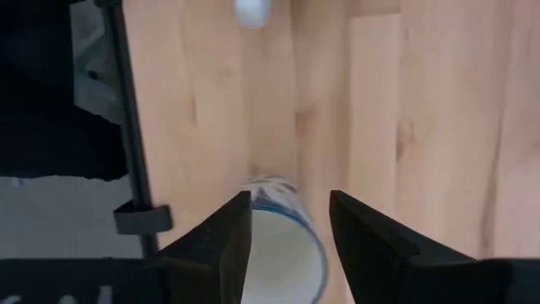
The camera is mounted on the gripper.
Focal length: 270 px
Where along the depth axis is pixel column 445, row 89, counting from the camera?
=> around 23.7 centimeters
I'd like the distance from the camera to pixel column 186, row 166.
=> around 26.4 centimeters
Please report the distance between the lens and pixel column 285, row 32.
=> around 23.6 centimeters
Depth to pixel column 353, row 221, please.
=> around 8.3 centimeters
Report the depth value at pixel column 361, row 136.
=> around 25.0 centimeters
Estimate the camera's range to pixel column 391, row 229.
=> around 7.2 centimeters
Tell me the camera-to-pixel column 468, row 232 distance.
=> around 26.1 centimeters
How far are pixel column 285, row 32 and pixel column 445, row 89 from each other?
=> around 14.8 centimeters
